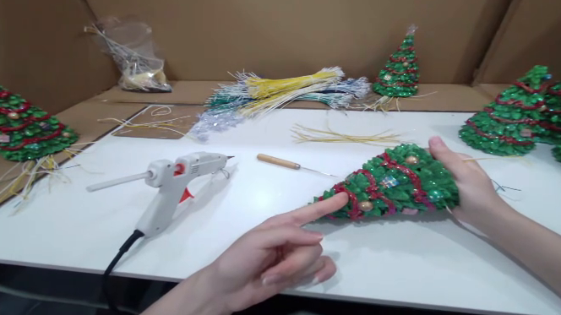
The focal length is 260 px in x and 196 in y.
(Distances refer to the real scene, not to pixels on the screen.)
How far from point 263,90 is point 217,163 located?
0.29 metres

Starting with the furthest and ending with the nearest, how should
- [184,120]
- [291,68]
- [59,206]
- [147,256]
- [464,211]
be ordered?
1. [291,68]
2. [184,120]
3. [59,206]
4. [147,256]
5. [464,211]

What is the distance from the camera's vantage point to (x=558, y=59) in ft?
1.65

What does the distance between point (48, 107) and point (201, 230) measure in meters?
0.55

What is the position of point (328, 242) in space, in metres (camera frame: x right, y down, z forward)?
(0.052, 0.117, 0.312)

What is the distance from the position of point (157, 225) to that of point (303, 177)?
0.621 feet

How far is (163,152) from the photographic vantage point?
46.0 cm

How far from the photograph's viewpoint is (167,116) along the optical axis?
552 millimetres

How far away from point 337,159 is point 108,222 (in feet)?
1.07

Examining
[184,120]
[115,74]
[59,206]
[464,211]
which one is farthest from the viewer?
[115,74]

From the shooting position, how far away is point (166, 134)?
1.640 ft

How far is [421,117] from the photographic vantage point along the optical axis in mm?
501

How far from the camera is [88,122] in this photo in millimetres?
540

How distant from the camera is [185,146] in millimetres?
472

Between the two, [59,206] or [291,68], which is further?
[291,68]

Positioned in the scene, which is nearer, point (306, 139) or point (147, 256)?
point (147, 256)

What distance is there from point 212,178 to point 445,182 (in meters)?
0.29

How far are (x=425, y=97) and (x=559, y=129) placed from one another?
23.3cm

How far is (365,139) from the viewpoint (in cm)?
45.2

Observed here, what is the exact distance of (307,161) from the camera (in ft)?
1.34

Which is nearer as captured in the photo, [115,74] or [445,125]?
[445,125]

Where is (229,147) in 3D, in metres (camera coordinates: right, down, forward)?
(-0.086, -0.023, 0.456)

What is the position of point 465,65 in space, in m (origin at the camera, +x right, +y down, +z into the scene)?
(0.441, -0.286, 0.569)
